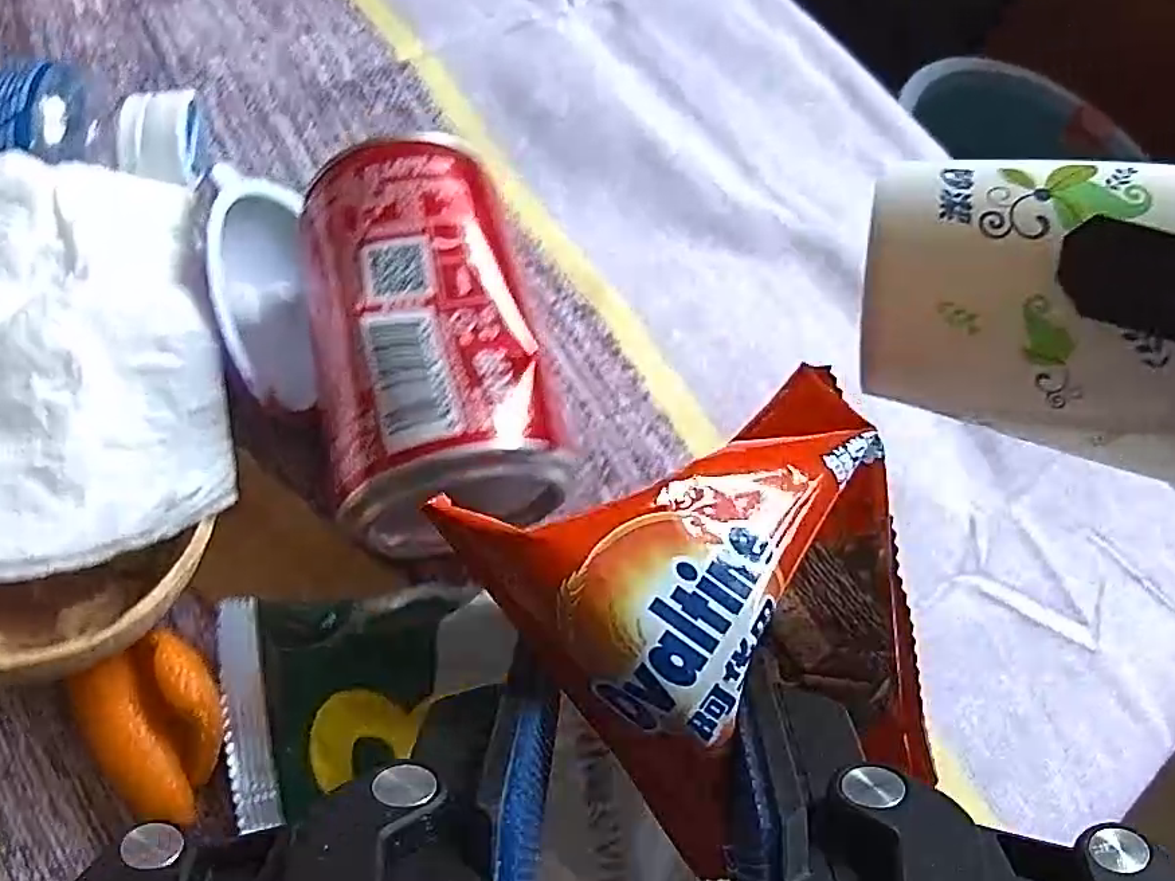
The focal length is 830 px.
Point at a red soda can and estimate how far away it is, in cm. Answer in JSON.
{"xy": [433, 371], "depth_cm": 16.9}
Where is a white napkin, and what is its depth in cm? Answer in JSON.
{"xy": [7, 359], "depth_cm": 15.0}
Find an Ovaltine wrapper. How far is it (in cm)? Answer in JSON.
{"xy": [649, 600], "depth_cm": 9.5}
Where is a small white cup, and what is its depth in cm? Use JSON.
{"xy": [970, 322], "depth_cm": 14.4}
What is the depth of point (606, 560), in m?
0.096
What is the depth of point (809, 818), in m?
0.076
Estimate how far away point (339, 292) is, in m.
0.177
